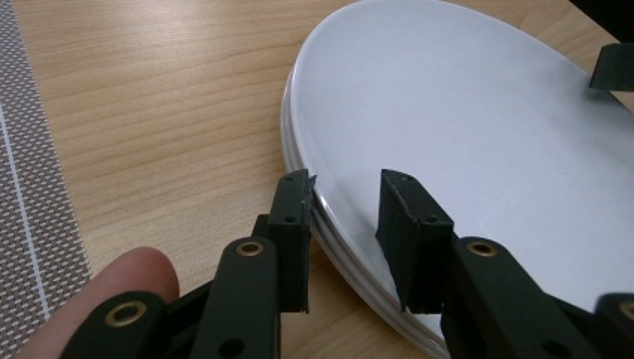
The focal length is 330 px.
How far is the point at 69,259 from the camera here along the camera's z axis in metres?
0.10

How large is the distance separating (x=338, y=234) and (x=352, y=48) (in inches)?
4.35

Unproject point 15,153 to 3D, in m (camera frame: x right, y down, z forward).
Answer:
(-0.109, -0.010, 0.116)

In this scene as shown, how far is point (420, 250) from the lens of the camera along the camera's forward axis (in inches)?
2.81

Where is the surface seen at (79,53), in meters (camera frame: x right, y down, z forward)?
(-0.107, -0.057, 0.145)

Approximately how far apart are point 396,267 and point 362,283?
0.042ft

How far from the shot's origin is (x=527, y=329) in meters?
0.05

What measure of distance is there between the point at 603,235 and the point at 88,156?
23.8 centimetres

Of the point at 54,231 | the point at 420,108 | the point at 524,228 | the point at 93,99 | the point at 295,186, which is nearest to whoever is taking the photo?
the point at 295,186

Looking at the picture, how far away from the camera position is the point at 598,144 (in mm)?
190

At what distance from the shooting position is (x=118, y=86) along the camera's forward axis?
0.14 meters

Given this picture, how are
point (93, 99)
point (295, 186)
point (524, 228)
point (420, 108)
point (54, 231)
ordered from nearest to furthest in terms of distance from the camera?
point (295, 186), point (54, 231), point (93, 99), point (524, 228), point (420, 108)

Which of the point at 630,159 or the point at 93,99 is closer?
the point at 93,99

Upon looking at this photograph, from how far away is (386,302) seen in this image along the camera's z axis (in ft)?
0.29

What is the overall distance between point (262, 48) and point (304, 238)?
5.39 inches

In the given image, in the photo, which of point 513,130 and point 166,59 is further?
point 513,130

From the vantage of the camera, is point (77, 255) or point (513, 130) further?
point (513, 130)

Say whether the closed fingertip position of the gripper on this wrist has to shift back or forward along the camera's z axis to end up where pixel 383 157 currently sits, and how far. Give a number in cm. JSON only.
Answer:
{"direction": "forward", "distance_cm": 3.4}

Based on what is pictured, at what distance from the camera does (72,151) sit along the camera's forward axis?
0.12 m

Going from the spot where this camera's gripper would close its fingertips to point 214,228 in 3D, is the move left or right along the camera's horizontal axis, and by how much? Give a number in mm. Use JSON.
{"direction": "left", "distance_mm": 48}

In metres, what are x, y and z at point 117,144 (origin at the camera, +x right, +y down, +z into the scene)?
(-0.080, -0.014, 0.128)

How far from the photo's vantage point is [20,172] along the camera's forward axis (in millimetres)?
113

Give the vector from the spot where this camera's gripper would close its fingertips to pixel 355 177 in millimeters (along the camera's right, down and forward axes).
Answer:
(5, -8, 12)

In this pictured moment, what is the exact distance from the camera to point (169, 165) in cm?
13.0

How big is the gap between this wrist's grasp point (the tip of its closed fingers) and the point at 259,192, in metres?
0.04

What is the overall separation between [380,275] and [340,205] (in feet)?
0.08

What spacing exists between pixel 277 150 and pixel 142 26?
9.7 cm
